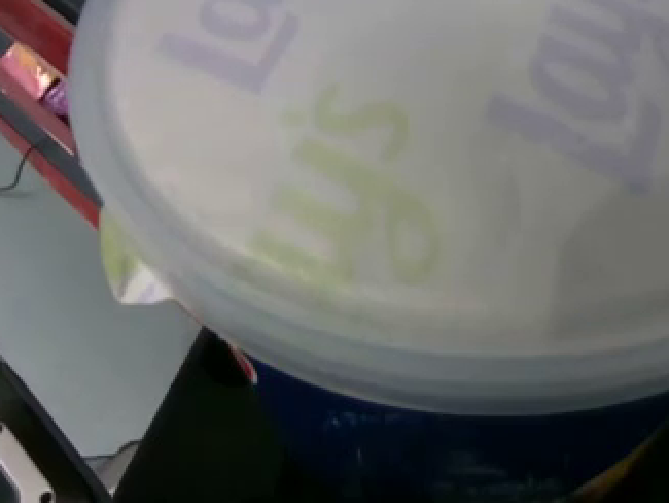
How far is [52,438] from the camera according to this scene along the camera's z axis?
465mm

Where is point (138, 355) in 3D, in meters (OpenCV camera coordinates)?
(-0.360, 0.190, 1.297)

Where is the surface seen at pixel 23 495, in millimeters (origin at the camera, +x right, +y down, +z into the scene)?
(-191, 149, 441)

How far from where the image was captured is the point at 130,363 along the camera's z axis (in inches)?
50.88

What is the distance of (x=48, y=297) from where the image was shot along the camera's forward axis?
1372 mm

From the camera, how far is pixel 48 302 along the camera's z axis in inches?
53.83

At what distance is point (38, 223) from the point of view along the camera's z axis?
144.2 cm

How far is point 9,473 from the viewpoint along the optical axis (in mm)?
447

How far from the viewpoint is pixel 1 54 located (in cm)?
100.1

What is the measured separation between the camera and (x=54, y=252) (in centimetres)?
141.0

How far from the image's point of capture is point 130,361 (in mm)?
1294
